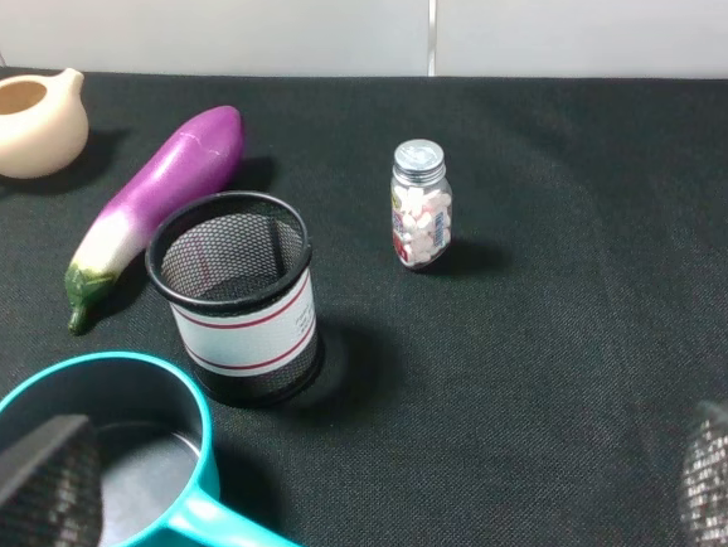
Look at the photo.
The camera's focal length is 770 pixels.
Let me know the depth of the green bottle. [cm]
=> Not in the image.
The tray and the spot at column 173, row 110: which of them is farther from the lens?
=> Can't see any tray.
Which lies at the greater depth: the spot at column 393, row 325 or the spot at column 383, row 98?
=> spot at column 383, row 98
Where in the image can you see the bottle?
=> column 421, row 214
